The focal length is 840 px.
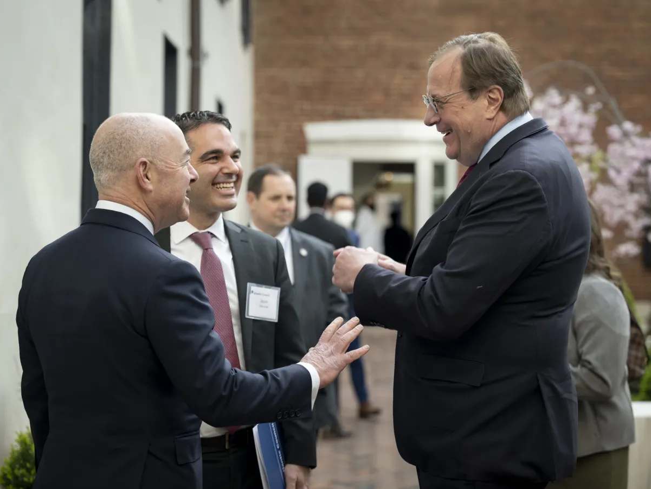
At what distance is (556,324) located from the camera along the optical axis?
2.30 metres

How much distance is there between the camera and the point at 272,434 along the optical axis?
276 centimetres

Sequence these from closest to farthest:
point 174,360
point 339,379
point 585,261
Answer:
point 174,360 → point 585,261 → point 339,379

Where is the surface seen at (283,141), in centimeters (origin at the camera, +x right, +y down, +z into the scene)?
(-83, -203, 1673)

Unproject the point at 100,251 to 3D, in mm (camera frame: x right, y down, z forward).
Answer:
(-543, 16, 2042)

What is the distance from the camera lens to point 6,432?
347cm

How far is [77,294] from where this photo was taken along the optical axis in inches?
78.6

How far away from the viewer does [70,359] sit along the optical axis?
2.00m

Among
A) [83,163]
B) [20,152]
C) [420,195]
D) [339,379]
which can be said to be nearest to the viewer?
[20,152]

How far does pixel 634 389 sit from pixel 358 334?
2.96 m

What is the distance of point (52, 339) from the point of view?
2.02 m

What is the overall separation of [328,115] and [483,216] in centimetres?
1466

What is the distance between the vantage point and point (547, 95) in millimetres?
13951

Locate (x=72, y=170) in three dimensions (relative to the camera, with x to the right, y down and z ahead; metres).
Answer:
(-1.38, -0.40, 4.62)

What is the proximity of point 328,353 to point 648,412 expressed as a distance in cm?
258

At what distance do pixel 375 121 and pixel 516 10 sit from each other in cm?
369

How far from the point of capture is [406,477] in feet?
19.5

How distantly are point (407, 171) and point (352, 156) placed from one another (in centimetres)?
651

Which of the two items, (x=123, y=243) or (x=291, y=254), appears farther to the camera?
(x=291, y=254)

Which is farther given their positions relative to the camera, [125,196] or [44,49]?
[44,49]

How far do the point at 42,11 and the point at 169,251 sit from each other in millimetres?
1798

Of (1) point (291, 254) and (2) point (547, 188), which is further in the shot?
(1) point (291, 254)

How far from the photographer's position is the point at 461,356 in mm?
2288
